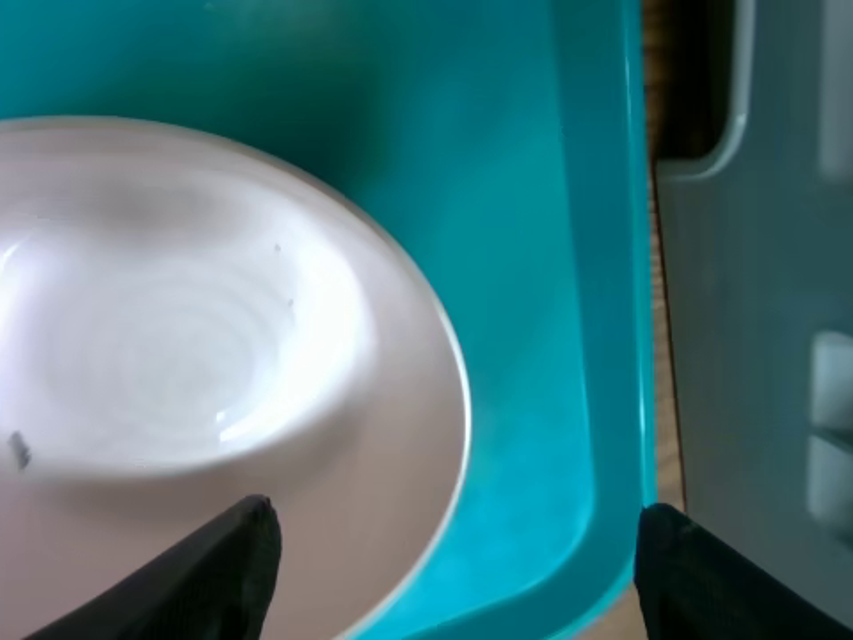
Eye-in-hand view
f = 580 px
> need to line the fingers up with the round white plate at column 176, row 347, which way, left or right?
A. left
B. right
A. left
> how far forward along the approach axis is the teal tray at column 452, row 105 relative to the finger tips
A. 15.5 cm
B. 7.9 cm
B. 7.9 cm
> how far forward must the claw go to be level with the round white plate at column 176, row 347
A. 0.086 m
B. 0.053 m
B. 0.053 m
